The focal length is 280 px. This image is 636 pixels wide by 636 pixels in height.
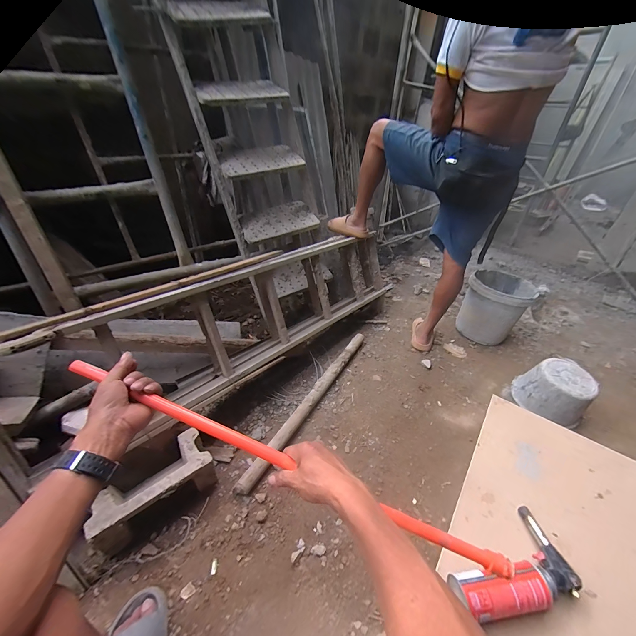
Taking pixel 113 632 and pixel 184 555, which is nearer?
pixel 113 632

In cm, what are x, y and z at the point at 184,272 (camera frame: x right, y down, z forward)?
(-63.0, -21.5, 131.8)

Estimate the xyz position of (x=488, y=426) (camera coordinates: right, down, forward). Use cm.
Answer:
(49.6, 31.4, 81.2)

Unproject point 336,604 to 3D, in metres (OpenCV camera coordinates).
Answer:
(0.044, 0.681, 0.664)

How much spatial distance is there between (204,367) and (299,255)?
59.4cm

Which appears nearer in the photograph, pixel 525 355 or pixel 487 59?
pixel 487 59

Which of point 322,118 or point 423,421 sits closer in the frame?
point 423,421

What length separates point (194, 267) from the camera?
1.34 metres

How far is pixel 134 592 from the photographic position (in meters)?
0.67

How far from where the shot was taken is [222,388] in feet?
3.16

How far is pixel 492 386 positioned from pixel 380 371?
487mm

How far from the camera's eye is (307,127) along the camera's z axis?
1.90m

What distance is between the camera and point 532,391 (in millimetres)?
1114

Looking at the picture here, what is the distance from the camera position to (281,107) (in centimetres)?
128.8

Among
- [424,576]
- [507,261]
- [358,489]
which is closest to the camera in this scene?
[424,576]

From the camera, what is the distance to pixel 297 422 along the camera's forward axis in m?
1.04

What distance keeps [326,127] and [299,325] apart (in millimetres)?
1590

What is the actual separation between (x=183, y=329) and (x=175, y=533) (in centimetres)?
70.3

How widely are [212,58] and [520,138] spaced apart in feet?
4.19

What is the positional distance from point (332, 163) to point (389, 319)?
1346 mm

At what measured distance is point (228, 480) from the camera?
0.90 m

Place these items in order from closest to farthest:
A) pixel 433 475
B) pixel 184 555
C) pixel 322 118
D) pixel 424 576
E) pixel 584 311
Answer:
pixel 424 576 → pixel 184 555 → pixel 433 475 → pixel 584 311 → pixel 322 118

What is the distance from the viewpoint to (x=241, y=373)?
1011mm
